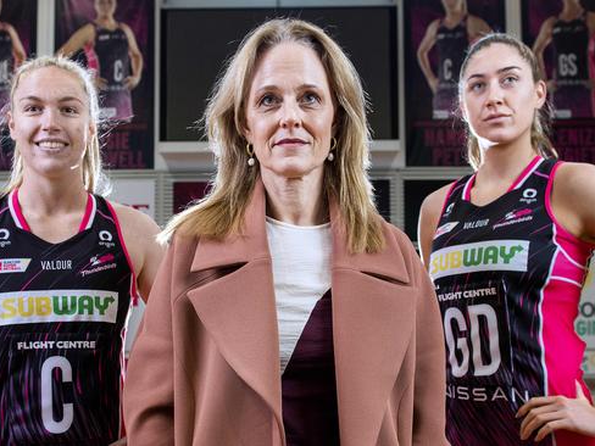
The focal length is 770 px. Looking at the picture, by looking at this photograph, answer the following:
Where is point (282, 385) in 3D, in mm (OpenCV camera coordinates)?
(-29, 310, 1471)

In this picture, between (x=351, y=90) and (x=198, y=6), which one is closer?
(x=351, y=90)

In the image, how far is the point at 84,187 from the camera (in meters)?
2.34

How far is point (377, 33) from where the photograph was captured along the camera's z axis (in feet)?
29.8

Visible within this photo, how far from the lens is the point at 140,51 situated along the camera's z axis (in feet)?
30.9

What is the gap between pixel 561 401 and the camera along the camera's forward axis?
6.31ft

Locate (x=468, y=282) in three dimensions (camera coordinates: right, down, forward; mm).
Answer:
(471, 162, 2130)

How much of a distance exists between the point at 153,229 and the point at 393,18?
7.61 m

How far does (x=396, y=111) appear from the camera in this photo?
9.36 metres

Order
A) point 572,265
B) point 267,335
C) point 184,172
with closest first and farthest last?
point 267,335
point 572,265
point 184,172

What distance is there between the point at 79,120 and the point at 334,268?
1.05m

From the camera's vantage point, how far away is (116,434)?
2.14 metres

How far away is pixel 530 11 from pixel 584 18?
639mm

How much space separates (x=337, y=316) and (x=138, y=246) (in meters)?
0.93

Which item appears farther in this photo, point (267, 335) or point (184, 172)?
point (184, 172)

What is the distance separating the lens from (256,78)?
5.22 ft

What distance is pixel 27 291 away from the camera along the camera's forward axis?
2.09 m

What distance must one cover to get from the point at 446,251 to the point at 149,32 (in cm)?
793

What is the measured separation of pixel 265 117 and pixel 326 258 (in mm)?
312

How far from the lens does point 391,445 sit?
1447 millimetres

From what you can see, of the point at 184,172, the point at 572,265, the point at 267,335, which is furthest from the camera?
the point at 184,172

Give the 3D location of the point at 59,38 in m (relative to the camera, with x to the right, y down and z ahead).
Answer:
(-2.94, -2.28, 9.52)

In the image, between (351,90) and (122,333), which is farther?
(122,333)
